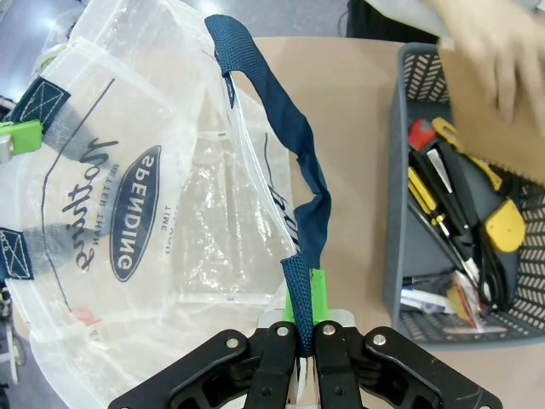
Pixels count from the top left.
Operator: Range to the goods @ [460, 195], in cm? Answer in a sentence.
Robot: The depth of the goods @ [460, 195] is 33.5 centimetres.
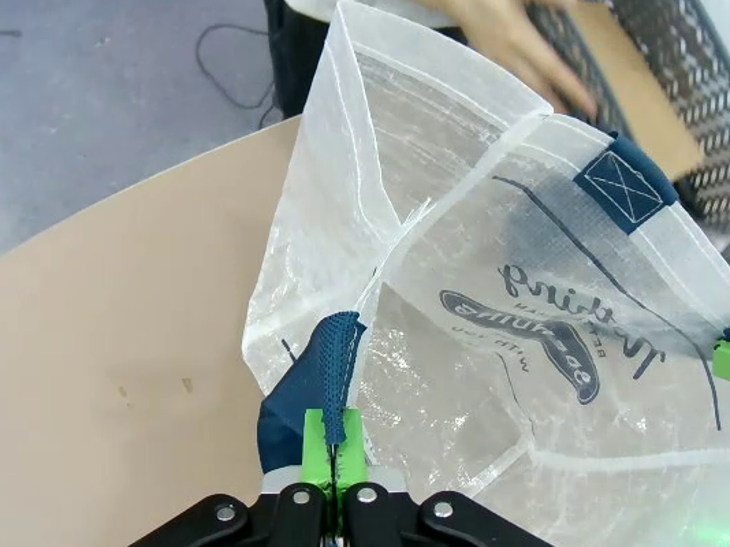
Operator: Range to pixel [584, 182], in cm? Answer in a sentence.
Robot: The depth of pixel [584, 182] is 19.7 centimetres.
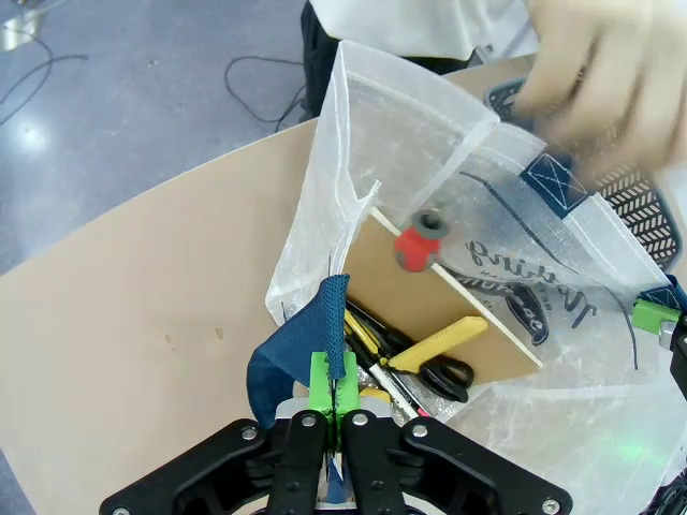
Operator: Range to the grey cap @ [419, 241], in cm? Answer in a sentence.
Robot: The depth of the grey cap @ [419, 241] is 28.9 centimetres.
